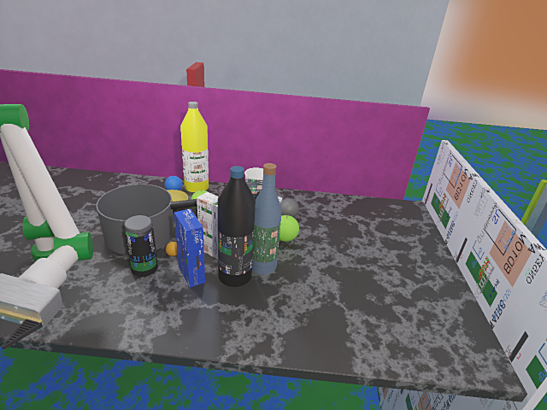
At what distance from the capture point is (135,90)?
1.512 meters

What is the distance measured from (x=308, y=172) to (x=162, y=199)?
725 mm

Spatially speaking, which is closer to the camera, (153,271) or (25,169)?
(25,169)

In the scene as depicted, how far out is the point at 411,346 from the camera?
822mm

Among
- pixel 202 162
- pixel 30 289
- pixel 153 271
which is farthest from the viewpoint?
pixel 202 162

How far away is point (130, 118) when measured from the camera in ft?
5.165

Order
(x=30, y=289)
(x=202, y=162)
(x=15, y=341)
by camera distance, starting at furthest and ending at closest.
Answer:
(x=202, y=162)
(x=30, y=289)
(x=15, y=341)

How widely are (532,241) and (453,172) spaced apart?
426 mm

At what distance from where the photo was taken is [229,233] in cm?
85.6

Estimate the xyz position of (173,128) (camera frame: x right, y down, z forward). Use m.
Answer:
(-0.426, -0.327, 1.585)

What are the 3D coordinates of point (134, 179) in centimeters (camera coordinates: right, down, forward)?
(-51.7, -9.4, 138.0)

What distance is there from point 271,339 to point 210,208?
0.356 meters

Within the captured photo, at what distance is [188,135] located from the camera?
1.221 m

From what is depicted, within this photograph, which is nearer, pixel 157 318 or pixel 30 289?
pixel 30 289

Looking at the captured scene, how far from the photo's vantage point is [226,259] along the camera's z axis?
898 millimetres

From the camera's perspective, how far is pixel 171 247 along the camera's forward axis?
100.2 centimetres

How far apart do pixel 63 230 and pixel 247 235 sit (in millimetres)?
390

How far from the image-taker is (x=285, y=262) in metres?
1.035

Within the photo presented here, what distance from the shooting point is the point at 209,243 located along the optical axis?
1.018 meters

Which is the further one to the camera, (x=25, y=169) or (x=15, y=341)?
(x=25, y=169)

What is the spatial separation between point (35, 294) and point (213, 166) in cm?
107.4

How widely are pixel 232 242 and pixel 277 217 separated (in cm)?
12.5

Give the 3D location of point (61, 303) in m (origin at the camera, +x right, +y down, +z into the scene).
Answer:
(-0.395, 0.184, 0.690)
